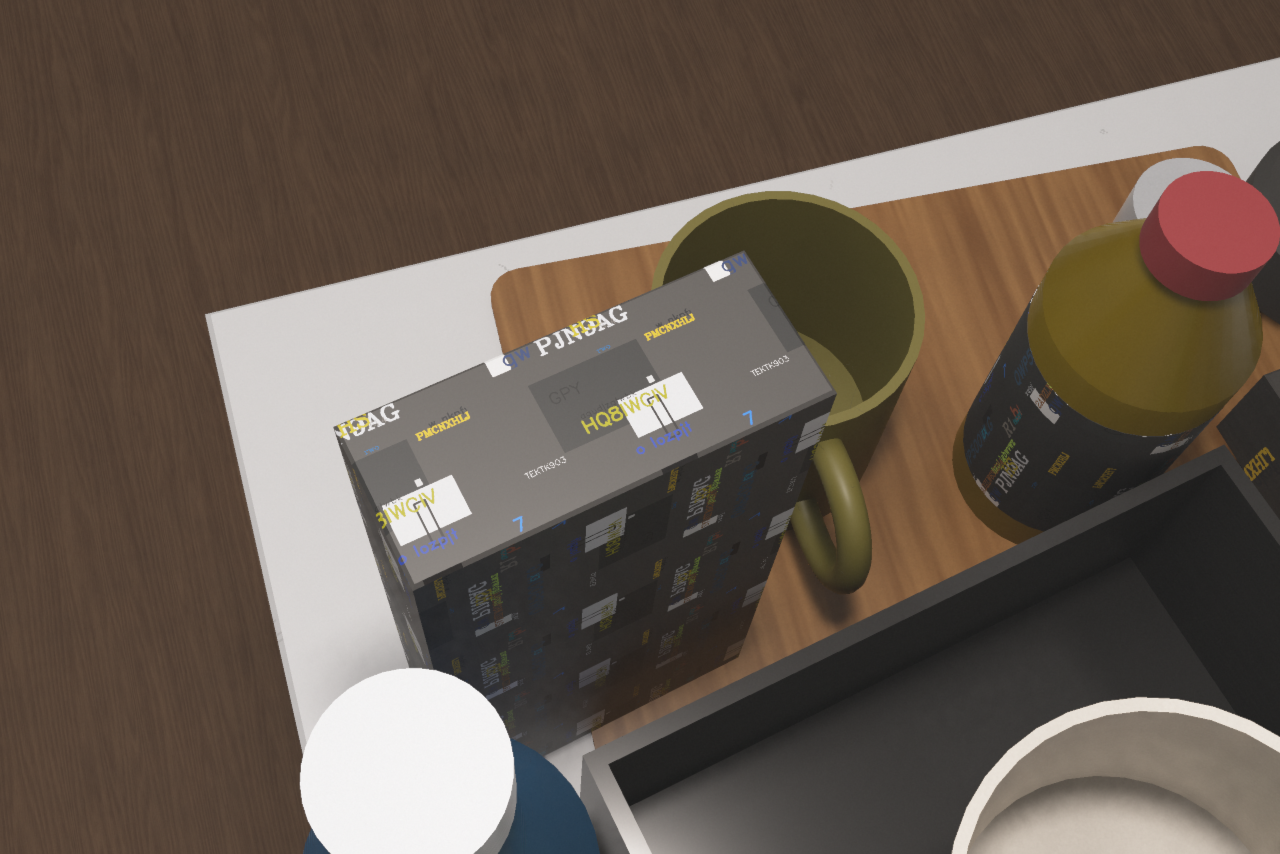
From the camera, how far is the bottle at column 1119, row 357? Approximately 14.9 inches
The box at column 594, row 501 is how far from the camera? Approximately 11.0 inches
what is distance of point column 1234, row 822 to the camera Approximately 14.6 inches
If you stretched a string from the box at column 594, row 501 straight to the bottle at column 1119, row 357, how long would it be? Approximately 6.7 inches
